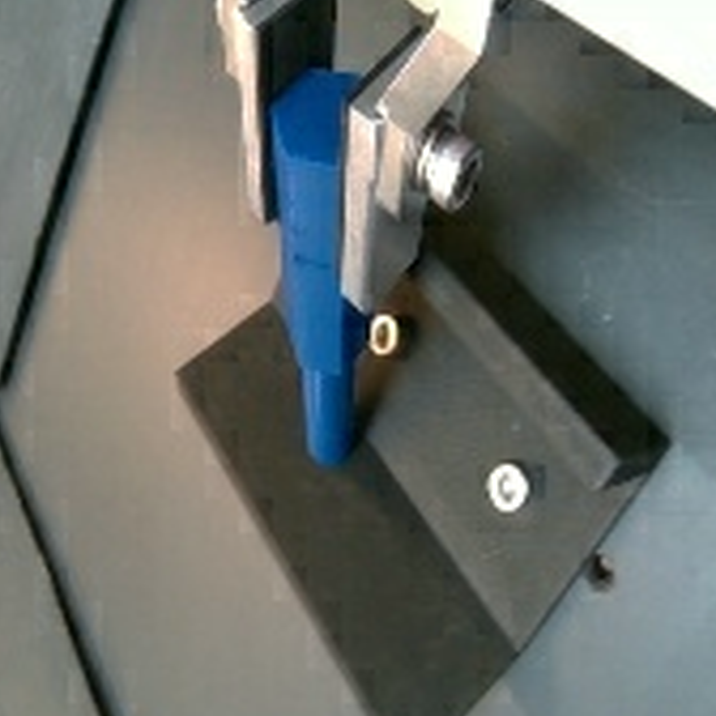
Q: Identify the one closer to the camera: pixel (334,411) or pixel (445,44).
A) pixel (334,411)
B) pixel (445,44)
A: B)
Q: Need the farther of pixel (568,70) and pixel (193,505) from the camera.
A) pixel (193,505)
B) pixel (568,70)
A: A)
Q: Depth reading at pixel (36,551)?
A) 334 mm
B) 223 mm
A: A)
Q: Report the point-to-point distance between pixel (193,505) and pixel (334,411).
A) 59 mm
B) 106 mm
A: B)
